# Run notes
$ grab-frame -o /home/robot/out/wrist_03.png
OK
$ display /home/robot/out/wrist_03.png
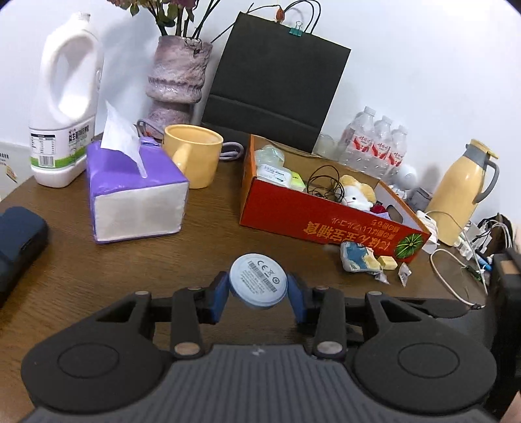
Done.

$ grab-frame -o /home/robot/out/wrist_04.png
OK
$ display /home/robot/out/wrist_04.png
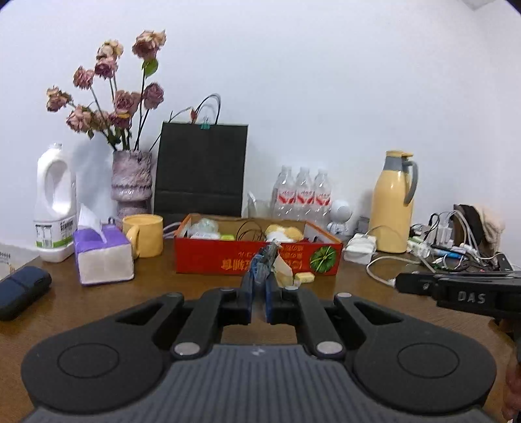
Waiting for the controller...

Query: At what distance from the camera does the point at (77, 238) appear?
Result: 13.1 in
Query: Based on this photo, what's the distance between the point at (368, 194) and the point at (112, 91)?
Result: 38.9 in
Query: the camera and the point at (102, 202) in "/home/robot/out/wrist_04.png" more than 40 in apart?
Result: No
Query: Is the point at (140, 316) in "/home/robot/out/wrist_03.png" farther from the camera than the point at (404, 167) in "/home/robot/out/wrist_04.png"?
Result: No
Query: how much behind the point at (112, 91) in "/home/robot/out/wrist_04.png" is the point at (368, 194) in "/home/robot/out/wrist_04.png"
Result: 8.4 in
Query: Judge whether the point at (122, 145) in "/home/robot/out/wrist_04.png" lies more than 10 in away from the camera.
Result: Yes
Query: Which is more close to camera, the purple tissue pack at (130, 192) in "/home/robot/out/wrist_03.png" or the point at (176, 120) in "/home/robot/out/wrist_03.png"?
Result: The purple tissue pack at (130, 192) in "/home/robot/out/wrist_03.png"
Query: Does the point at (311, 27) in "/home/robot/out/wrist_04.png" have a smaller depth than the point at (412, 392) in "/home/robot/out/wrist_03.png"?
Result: No
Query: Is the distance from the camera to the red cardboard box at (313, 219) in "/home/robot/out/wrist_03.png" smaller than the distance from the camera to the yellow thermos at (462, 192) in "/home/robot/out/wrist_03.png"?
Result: Yes
